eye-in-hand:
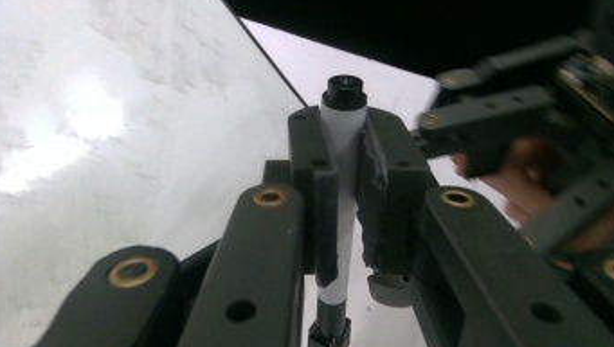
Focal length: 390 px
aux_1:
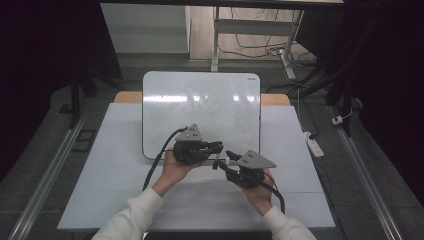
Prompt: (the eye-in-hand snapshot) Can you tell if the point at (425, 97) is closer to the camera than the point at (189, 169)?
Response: No

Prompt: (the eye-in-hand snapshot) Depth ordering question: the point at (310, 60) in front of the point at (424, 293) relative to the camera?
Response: No

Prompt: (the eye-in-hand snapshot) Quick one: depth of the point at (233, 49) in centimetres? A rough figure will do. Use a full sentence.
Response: Seen from the camera, the point at (233, 49) lies at a depth of 25 cm.

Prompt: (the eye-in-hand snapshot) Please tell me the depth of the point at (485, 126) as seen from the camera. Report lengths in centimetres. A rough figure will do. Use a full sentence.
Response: Relative to the camera, the point at (485, 126) sits at a depth of 15 cm.

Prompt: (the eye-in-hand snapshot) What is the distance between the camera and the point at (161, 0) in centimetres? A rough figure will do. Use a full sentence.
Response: The distance from the camera to the point at (161, 0) is 22 cm.

